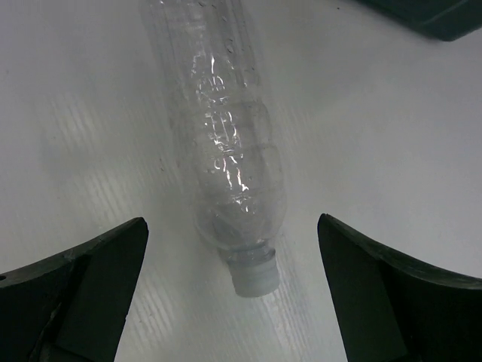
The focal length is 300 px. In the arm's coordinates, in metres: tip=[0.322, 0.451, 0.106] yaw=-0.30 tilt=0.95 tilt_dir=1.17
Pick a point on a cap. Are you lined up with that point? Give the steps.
Cap: at (254, 280)
Going straight down, the gripper lands at: (225, 218)
Offset right in the picture: about 0.025 m
Offset up in the picture: about -0.049 m
Picture right, in the arm's axes = (cos(yaw), sin(yaw)) = (cos(-0.30), sin(-0.30)) = (0.955, -0.296)
Picture up, in the arm's axes = (-sin(yaw), cos(yaw)) = (0.296, 0.955)
Move = offset right * picture right + offset up * picture up = 0.025 * (0.955, -0.296) + (-0.049) * (0.296, 0.955) = (0.009, -0.054) m
New position = tip + move = (0.322, 0.451) + (0.009, -0.054) = (0.331, 0.397) m
Length of the move = sqrt(0.009^2 + (-0.054)^2) = 0.055 m
Lined up (within 0.02 m)? 0.055 >= 0.02, so no
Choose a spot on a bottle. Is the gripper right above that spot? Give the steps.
Bottle: at (231, 173)
Going straight down, the gripper lands at: (225, 218)
Offset right in the picture: about 0.003 m
Offset up in the picture: about 0.027 m
Picture right, in the arm's axes = (cos(yaw), sin(yaw)) = (cos(-0.30), sin(-0.30)) = (0.955, -0.296)
Picture up, in the arm's axes = (-sin(yaw), cos(yaw)) = (0.296, 0.955)
Move = offset right * picture right + offset up * picture up = 0.003 * (0.955, -0.296) + 0.027 * (0.296, 0.955) = (0.011, 0.025) m
New position = tip + move = (0.322, 0.451) + (0.011, 0.025) = (0.333, 0.476) m
Length of the move = sqrt(0.011^2 + 0.025^2) = 0.027 m
Lined up (within 0.02 m)? 0.027 >= 0.02, so no
